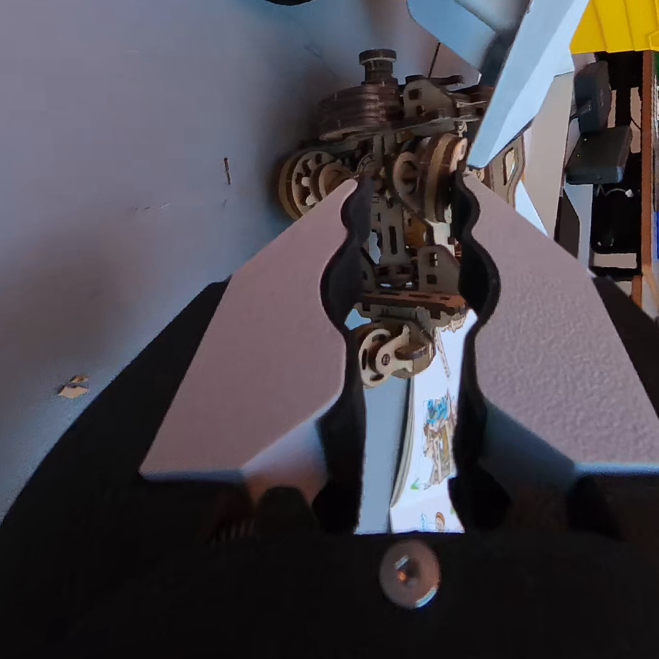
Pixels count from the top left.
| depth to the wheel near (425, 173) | 5.6 inches |
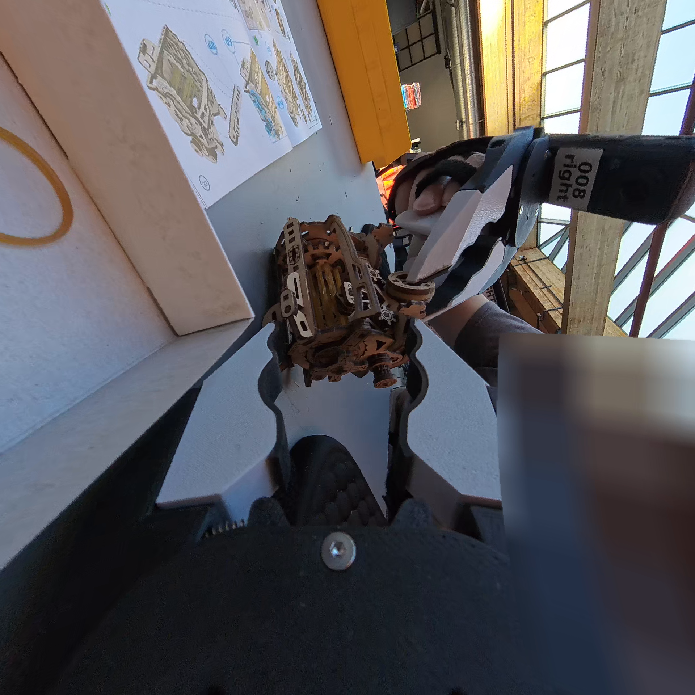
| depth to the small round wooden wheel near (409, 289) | 6.0 inches |
